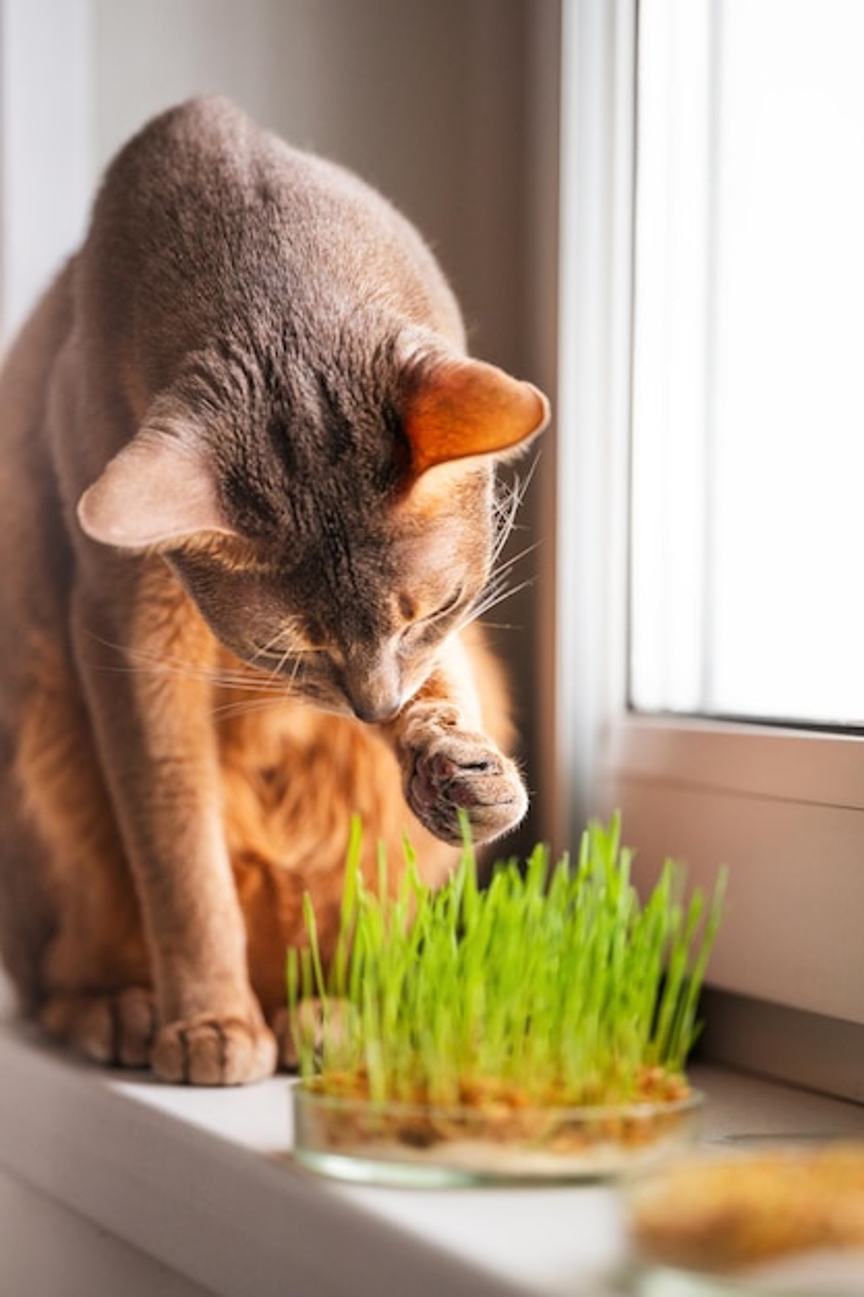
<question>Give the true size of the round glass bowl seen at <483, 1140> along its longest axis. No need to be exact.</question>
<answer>10 cm</answer>
